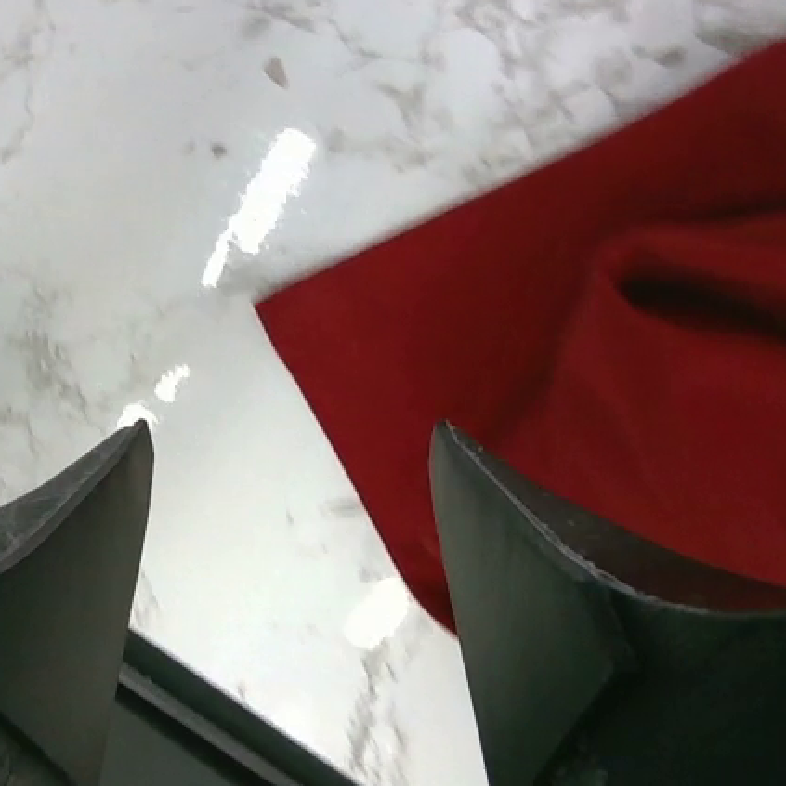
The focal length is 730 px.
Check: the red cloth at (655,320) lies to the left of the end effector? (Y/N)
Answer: N.
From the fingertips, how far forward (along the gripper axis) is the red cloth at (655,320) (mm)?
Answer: 53 millimeters.
